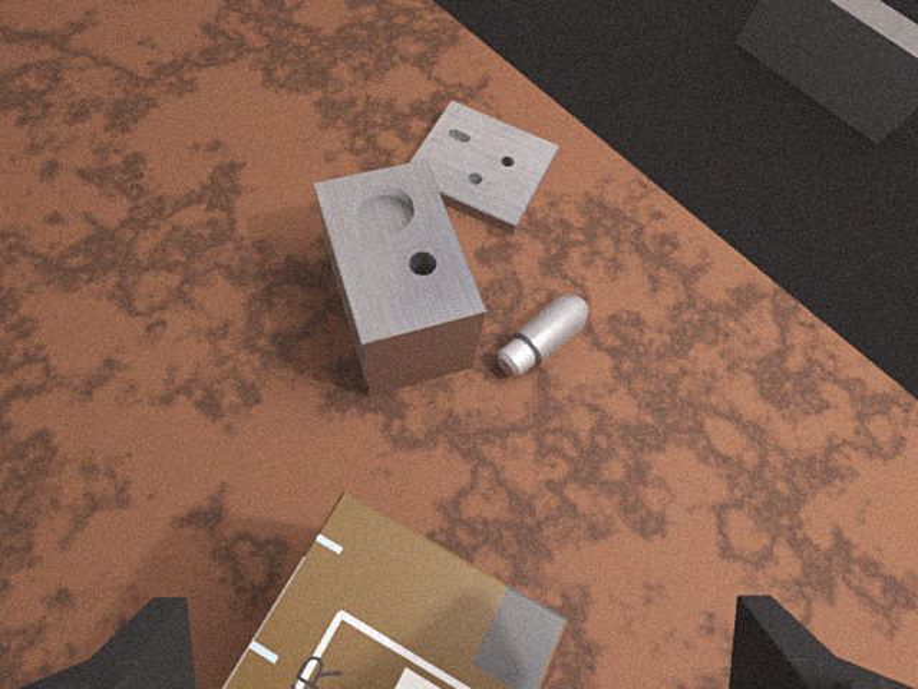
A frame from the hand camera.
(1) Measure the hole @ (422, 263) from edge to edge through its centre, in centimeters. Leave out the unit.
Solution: 1.1
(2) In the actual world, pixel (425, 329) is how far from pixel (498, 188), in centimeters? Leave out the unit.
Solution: 12.3
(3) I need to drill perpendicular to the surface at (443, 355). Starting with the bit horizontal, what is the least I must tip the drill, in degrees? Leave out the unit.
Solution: 0
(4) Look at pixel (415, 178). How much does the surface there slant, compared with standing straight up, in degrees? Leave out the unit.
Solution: 90
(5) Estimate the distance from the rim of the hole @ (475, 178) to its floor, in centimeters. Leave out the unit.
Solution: 0.6
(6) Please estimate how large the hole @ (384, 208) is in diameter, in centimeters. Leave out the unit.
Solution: 2.5
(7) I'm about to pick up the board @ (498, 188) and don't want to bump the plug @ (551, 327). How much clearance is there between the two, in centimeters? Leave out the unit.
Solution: 4.7
